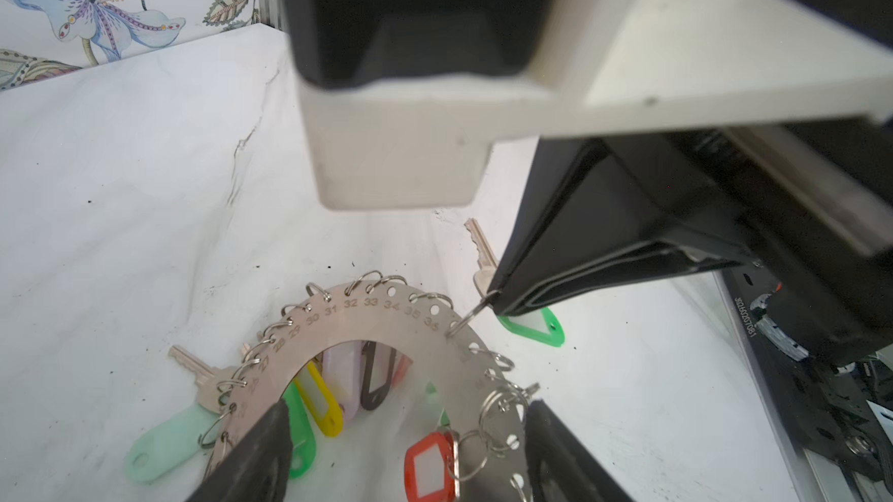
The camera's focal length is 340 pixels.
Query: Toward which side of the frame must the silver key at (209, 374) be moved to get to the red tag at (429, 484)? Say left or right.
Result: right
Query: Should the red tag at (429, 484) go down or up in the frame in order to reach the silver key at (209, 374)?
Result: up
Query: Does 5 cm of forward motion overshoot the silver key at (209, 374), in terms of where the gripper's fingertips end up?
Result: no
